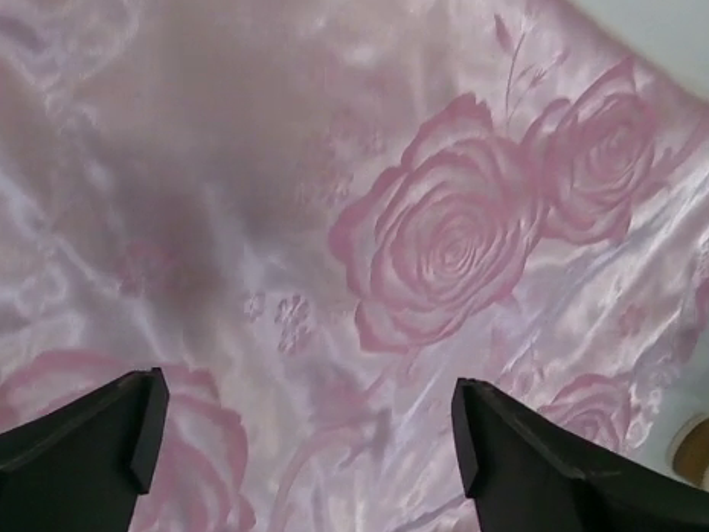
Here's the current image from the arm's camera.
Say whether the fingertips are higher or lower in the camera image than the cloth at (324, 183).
lower
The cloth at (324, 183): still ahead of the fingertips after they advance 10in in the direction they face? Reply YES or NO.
NO
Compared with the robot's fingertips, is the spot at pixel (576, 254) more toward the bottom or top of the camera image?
top
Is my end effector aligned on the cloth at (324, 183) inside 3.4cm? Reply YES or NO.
NO
